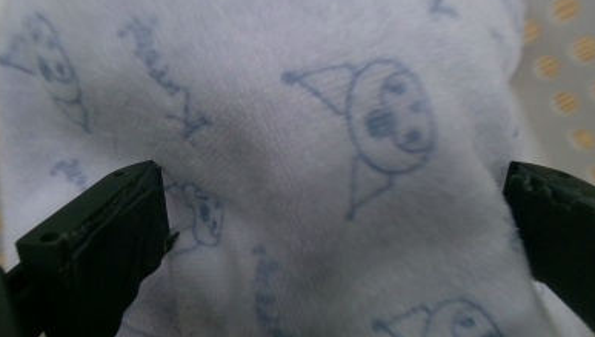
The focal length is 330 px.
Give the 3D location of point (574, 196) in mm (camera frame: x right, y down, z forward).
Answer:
(57, 6, 68)

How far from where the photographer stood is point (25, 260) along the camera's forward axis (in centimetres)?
5.3

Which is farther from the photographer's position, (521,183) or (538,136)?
(538,136)

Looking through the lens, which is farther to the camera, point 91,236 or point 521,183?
point 521,183

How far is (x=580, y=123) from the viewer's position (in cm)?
12.3

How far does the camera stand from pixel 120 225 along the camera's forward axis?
0.067 m

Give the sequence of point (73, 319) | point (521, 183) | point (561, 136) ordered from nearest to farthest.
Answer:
point (73, 319) < point (521, 183) < point (561, 136)

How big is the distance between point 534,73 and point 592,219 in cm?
9.1

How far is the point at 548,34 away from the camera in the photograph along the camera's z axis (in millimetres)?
120

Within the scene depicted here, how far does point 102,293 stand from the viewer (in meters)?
0.062

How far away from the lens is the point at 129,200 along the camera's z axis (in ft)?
0.236

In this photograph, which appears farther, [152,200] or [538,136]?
[538,136]

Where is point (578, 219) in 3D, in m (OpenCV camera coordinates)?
(0.056, 0.010, 0.067)

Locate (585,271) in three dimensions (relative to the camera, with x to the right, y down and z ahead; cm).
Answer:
(5.7, 2.0, 6.6)

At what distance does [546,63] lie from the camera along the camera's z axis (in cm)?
12.5

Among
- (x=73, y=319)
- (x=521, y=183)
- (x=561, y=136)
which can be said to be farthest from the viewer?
(x=561, y=136)

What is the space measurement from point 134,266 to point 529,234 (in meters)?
0.091

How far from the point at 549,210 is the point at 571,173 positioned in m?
0.085

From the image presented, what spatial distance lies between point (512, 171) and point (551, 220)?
0.59 inches

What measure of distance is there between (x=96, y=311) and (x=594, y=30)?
155mm

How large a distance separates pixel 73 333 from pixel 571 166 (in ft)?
0.560

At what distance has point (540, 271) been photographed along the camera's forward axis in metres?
0.076

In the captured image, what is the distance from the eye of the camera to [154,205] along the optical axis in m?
0.080
